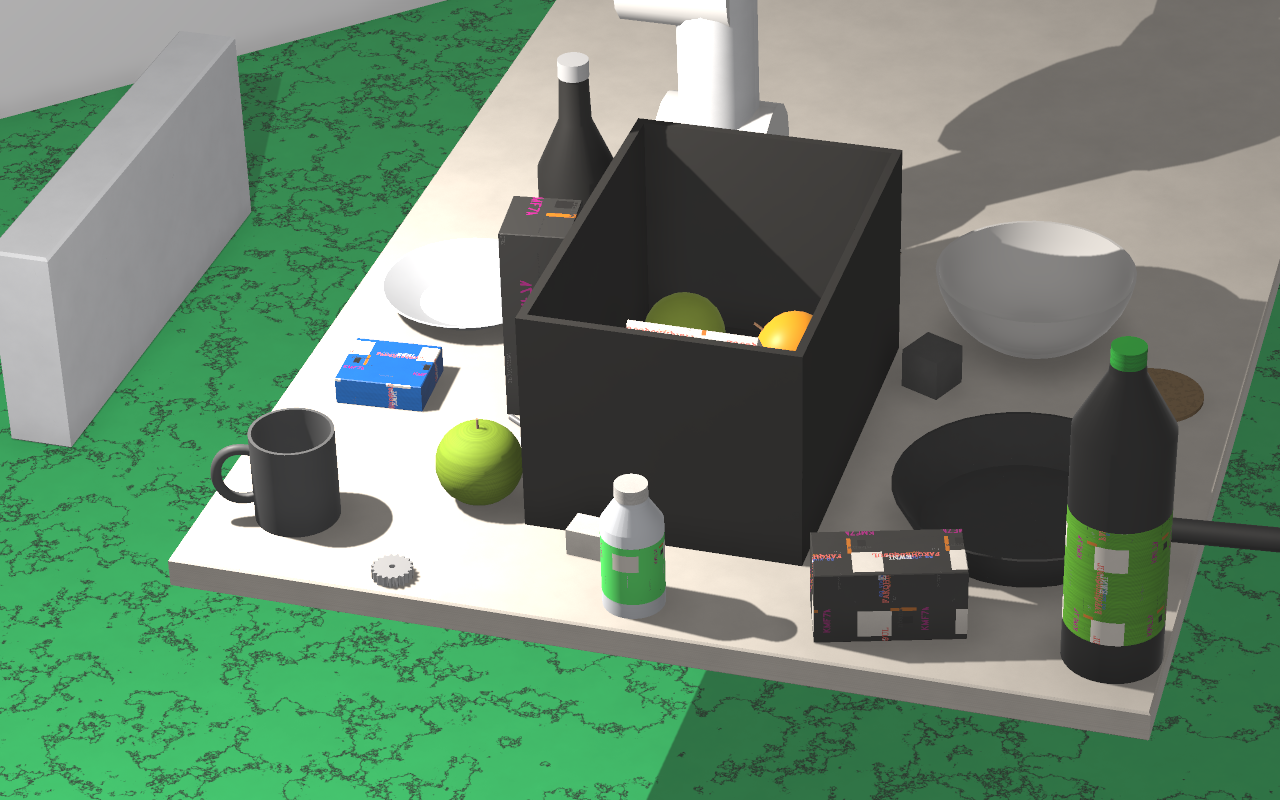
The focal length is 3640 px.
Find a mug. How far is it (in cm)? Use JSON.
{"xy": [288, 472], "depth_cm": 326.7}
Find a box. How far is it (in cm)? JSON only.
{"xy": [389, 374], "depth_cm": 348.3}
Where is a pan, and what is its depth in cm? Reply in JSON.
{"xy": [1017, 497], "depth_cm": 332.6}
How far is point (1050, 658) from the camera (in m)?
3.127
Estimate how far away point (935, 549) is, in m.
3.144
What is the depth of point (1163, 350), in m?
3.540
